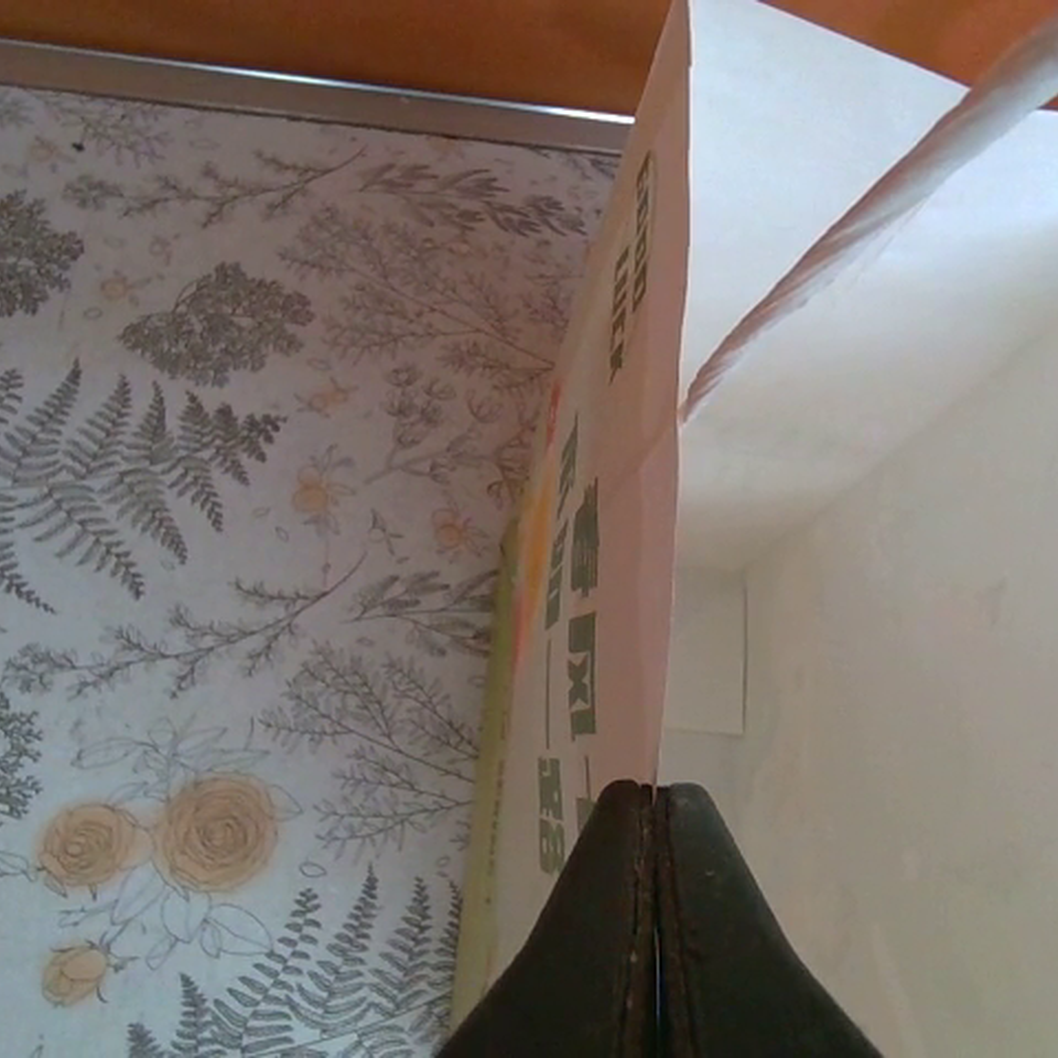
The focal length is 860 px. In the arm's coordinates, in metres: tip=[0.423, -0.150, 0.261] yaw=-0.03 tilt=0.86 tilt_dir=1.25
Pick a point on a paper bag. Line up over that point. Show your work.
Paper bag: pixel (999, 611)
Spot straight below the gripper: (444, 839)
Error right in the image ≈ 0.116 m
Error up in the image ≈ 0.051 m
Image right, in the arm's axes = (cos(yaw), sin(yaw)) = (cos(-0.03), sin(-0.03)) = (1.000, -0.030)
Image up, in the arm's axes = (-sin(yaw), cos(yaw)) = (0.030, 1.000)
Move = error right × image right + error up × image up = 0.116 × (1.000, -0.030) + 0.051 × (0.030, 1.000) = (0.118, 0.048) m
New position = tip + move = (0.423, -0.150) + (0.118, 0.048) = (0.541, -0.102) m
Length of the move = √(0.118² + 0.048²) = 0.127 m
Lined up before moving (within 0.02 m)? 0.127 ≥ 0.02, so no
